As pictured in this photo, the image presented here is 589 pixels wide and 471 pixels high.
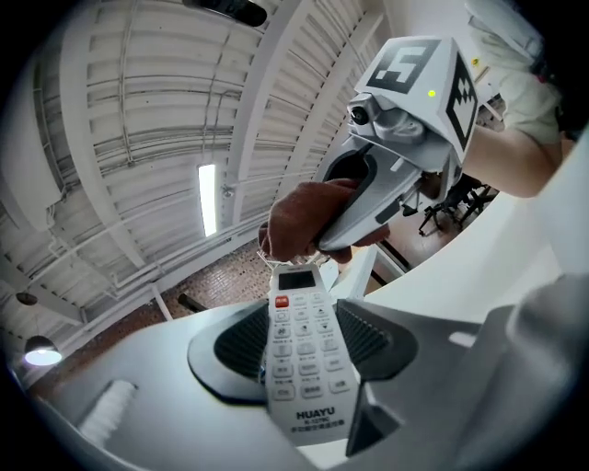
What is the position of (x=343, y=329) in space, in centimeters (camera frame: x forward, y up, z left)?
(7.7, -6.4, -3.0)

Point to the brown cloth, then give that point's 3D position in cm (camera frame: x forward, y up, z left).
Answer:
(296, 220), at (11.0, 0.9, 0.1)

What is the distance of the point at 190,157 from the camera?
1468 mm

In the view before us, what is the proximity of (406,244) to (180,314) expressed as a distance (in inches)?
153.01

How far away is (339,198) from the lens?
11.2 cm

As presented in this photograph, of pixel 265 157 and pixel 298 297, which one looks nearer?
pixel 298 297

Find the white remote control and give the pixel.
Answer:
(306, 369)

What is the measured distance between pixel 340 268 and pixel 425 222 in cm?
179.6

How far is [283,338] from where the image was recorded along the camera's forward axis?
0.074 metres

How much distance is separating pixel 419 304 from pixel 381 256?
0.773 metres

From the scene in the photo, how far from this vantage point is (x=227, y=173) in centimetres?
209.3

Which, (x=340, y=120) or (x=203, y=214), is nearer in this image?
(x=203, y=214)

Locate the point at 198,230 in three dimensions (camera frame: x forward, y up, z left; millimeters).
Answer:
(2467, 36, 2007)

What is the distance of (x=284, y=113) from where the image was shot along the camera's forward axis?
2.021m

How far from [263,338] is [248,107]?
7.131ft

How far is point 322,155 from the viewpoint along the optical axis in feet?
13.560

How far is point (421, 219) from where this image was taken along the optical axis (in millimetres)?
1934

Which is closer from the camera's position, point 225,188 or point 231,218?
point 225,188

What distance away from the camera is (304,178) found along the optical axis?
4.279m
